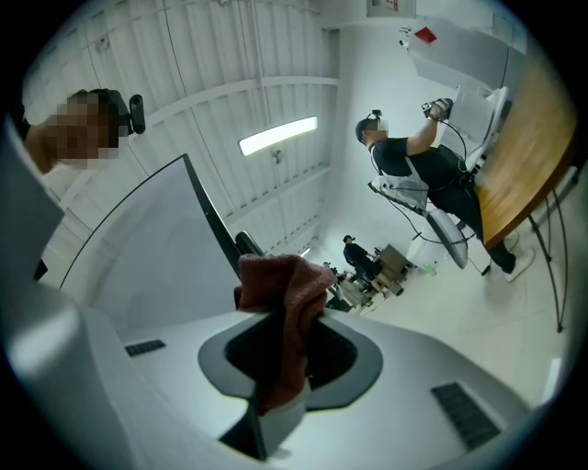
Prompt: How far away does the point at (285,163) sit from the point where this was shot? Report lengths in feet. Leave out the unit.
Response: 7.4

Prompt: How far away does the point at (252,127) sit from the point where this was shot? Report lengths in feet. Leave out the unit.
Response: 4.9

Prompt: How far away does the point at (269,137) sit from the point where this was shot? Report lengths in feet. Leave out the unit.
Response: 4.5

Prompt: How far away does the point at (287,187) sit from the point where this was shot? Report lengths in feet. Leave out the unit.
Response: 8.1

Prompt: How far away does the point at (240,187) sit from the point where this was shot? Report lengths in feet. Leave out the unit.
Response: 6.5

